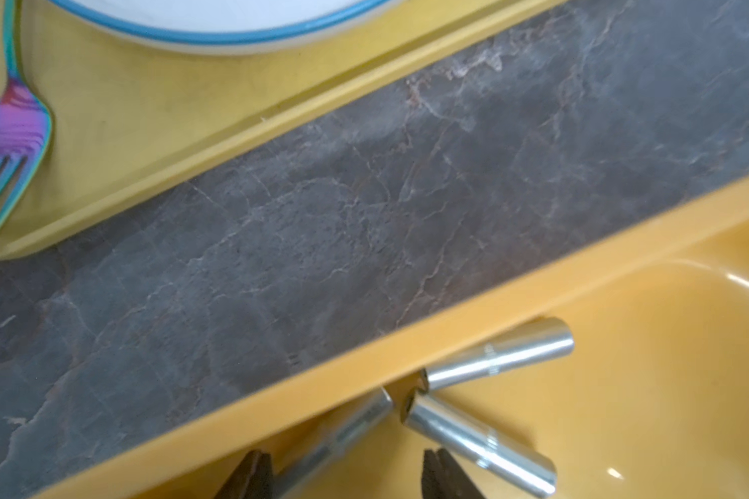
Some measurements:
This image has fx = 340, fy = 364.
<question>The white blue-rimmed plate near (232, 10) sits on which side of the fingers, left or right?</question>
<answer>Left</answer>
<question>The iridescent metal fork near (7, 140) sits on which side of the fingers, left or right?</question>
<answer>Left</answer>
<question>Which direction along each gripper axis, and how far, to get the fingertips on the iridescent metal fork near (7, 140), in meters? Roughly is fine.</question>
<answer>Left: 0.12 meters, up: 0.07 meters, forward: 0.06 meters</answer>
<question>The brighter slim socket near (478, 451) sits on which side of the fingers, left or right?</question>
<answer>Right</answer>
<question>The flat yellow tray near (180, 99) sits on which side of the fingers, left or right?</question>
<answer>Left</answer>
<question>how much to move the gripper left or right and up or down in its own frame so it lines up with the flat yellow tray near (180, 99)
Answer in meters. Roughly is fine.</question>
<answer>Left: 0.06 meters, up: 0.09 meters</answer>
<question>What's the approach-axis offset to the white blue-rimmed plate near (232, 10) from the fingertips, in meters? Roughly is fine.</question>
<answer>Approximately 0.07 meters</answer>
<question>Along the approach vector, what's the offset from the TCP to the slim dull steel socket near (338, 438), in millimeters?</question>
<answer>Approximately 8 millimeters</answer>
